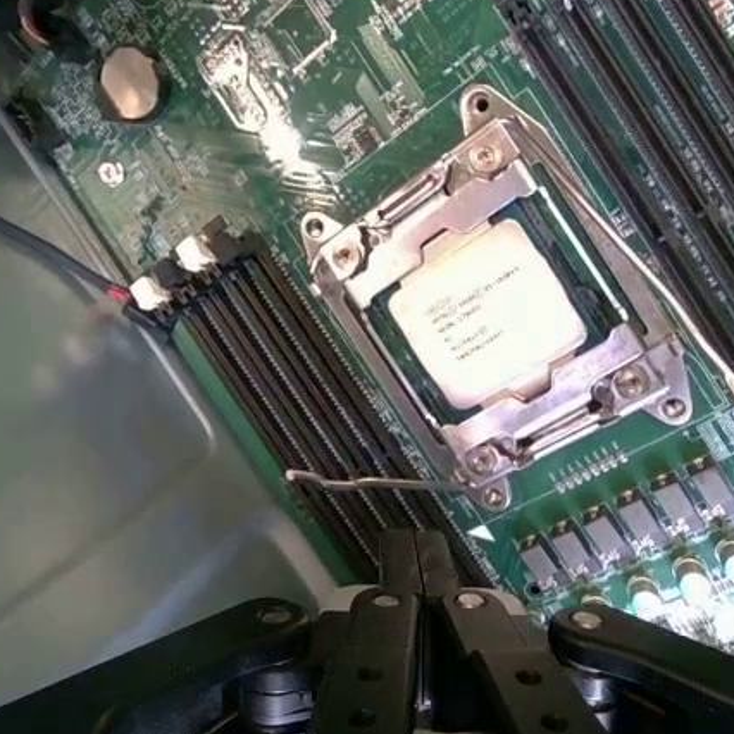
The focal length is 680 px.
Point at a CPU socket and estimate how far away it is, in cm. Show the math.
Pixel: (509, 329)
Edge pixels: (381, 385), (612, 231)
Size in pixels = √((612 − 381)² + (385 − 231)²) = 278 px
Actual size ≈ 7.7 cm
Distance = focal length × actual size / size in pixels = 680 × 7.7 / 278 = 18.8 cm
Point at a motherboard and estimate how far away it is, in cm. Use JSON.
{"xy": [521, 243], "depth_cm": 17.5}
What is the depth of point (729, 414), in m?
0.18
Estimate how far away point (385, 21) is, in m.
0.18
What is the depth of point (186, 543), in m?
0.19
